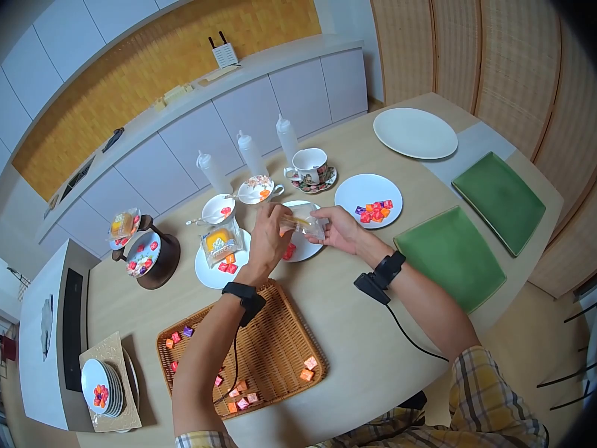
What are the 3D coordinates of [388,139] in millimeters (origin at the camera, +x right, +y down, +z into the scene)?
(291, -269, 665)

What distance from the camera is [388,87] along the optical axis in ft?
5.47

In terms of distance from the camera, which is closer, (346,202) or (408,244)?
(408,244)

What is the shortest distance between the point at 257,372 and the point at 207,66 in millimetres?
2319

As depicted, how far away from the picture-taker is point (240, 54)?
165.6cm

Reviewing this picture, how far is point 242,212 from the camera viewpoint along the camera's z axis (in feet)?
2.20

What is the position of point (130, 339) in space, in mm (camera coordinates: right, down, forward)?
(-548, 383, 535)

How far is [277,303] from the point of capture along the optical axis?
475mm

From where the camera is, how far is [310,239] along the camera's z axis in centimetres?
47.1

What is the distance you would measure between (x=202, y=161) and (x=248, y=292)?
16.40 inches

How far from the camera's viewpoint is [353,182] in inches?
23.16

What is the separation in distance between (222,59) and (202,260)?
6.056 ft

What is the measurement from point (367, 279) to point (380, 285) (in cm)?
2.6

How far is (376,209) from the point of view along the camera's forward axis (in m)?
0.54

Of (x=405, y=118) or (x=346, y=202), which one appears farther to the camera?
(x=405, y=118)

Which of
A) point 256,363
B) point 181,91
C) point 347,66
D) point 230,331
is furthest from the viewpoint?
point 347,66

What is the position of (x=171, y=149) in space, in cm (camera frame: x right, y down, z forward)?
(-94.8, -57.1, 147.8)

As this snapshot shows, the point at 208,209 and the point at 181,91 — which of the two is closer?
the point at 208,209

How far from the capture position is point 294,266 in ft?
1.72

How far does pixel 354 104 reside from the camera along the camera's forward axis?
6.061 ft

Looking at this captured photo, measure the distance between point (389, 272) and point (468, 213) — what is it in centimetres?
32.7

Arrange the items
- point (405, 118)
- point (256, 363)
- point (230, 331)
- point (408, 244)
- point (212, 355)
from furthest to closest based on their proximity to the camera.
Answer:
point (405, 118) → point (408, 244) → point (256, 363) → point (230, 331) → point (212, 355)

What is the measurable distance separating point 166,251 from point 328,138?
0.65 metres
